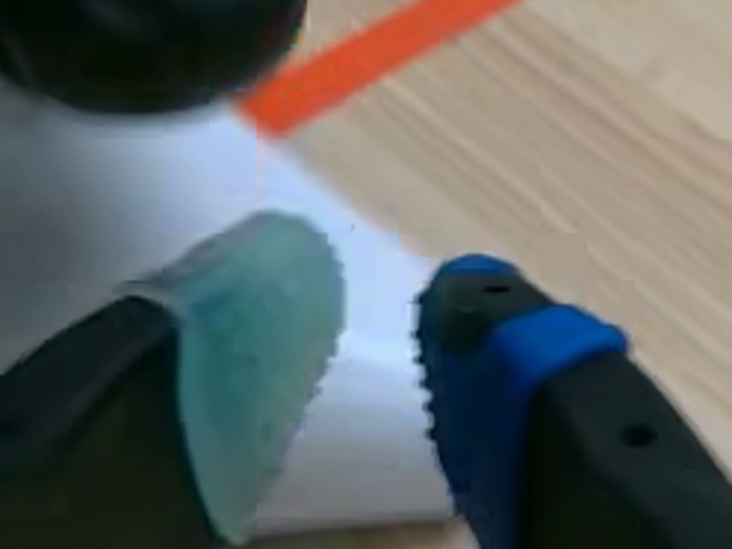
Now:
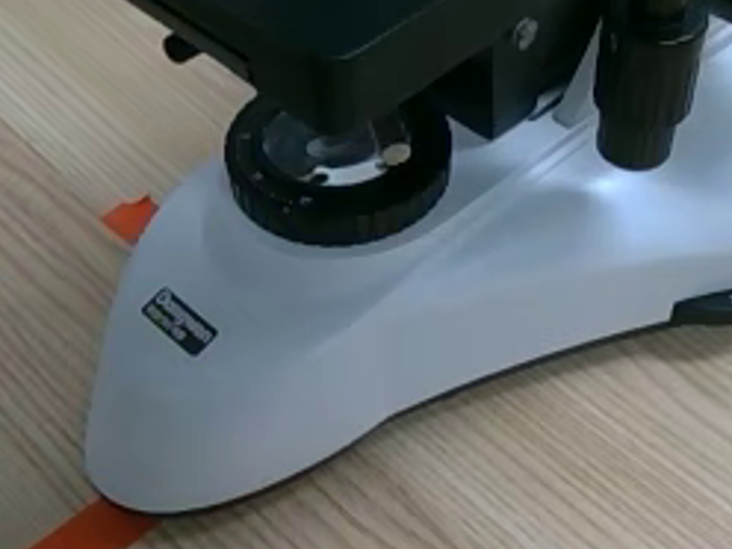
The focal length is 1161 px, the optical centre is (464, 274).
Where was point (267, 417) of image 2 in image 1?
out of view
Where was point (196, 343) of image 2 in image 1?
out of view
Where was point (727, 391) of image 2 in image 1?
out of view
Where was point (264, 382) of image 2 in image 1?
out of view
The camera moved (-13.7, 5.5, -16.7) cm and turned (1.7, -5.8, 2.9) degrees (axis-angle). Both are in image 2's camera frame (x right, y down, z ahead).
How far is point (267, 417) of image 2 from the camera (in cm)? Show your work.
Same point in image 1: out of view, so can't triangulate
Estimated depth ≈ 32.8 cm
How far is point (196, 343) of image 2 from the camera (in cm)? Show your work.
Same point in image 1: out of view, so can't triangulate
Estimated depth ≈ 32.7 cm
